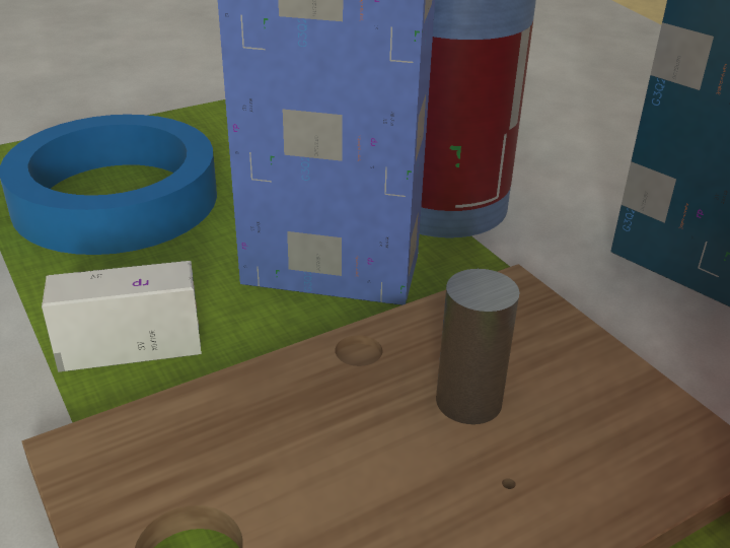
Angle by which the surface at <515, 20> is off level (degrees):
90 degrees
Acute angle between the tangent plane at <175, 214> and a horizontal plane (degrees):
90 degrees
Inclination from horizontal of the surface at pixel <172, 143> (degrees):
90 degrees
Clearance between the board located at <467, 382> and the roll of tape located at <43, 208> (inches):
4.2 inches
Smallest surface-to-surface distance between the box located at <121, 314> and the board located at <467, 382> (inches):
0.9 inches
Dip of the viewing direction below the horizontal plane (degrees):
35 degrees
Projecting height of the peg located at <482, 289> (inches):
1.9 inches
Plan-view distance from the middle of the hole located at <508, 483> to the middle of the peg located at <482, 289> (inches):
1.5 inches
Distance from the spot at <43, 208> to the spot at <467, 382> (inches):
8.5 inches
